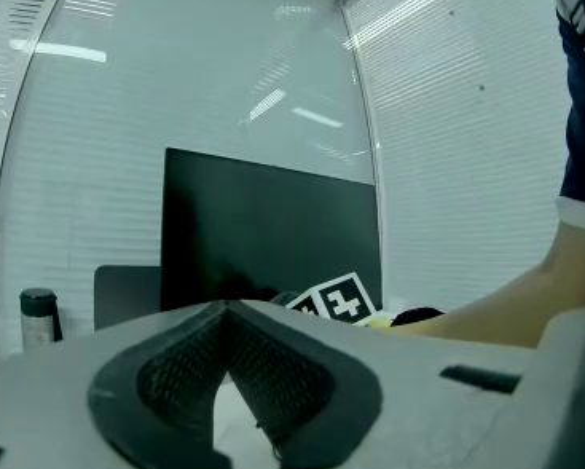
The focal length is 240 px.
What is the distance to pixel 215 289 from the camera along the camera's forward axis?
1.258 ft

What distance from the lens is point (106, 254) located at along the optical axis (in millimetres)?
417

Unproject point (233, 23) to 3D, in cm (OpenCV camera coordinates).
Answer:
(-15.8, -71.3, 60.9)

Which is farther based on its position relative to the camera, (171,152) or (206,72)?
(206,72)

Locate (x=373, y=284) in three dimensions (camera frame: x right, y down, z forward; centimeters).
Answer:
(23.1, 14.4, 71.3)

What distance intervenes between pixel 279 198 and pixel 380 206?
74.1cm

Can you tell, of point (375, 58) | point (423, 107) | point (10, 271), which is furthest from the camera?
point (375, 58)

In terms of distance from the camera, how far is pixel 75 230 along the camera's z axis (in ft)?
1.216

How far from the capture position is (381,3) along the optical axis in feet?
3.050

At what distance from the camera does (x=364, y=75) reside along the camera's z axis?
1.077 meters

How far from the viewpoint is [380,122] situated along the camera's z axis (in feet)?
3.486

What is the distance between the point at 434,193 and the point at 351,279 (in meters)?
0.808

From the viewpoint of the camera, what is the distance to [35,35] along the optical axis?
0.226m

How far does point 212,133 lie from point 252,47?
38.7 centimetres

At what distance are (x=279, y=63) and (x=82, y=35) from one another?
0.654 metres

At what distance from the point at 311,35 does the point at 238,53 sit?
47.0 cm

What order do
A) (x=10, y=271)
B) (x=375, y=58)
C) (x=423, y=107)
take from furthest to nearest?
(x=375, y=58)
(x=423, y=107)
(x=10, y=271)

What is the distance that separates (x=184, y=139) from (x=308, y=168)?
43.3cm

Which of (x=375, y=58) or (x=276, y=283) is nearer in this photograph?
(x=276, y=283)

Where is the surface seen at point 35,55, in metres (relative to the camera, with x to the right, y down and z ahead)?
(-0.569, -0.399, 0.244)

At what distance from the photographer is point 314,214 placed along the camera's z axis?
55.1 centimetres

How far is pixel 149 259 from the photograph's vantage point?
1.578 ft

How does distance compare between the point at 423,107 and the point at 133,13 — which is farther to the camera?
the point at 423,107
